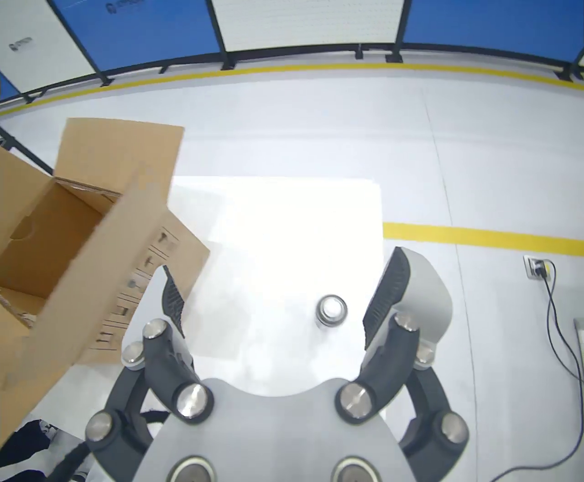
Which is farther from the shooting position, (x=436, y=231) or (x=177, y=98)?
(x=177, y=98)

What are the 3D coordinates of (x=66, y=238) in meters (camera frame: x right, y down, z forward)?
(-0.485, -0.006, 0.452)

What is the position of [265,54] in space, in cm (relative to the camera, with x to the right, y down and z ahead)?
(-21.0, -172.2, 191.2)

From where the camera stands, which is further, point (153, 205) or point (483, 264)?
point (483, 264)

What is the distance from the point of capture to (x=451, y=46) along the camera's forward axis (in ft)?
5.306

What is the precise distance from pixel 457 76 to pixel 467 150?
86.2 centimetres

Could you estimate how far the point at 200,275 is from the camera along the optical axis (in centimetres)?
44.4

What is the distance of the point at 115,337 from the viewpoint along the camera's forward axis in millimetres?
292

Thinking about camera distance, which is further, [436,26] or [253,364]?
[436,26]

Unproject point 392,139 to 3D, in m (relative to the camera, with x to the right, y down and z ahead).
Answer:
(0.676, -0.656, 1.388)

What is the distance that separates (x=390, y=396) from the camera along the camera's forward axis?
61 mm

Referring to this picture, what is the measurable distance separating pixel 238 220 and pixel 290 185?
14.4 cm

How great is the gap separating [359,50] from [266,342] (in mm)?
2404

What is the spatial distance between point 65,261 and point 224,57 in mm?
2320

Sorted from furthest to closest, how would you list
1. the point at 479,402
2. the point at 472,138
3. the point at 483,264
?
the point at 472,138 > the point at 483,264 > the point at 479,402

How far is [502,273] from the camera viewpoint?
92.6 centimetres

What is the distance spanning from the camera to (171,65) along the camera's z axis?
2.068m

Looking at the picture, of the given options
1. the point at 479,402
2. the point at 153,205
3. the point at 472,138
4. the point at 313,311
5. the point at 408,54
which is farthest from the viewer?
the point at 408,54

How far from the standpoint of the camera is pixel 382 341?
2.79 inches

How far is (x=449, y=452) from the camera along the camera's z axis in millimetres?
56

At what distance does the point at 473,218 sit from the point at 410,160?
1.558 feet

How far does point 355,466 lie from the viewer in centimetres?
4.8

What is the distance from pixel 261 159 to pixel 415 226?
0.996m
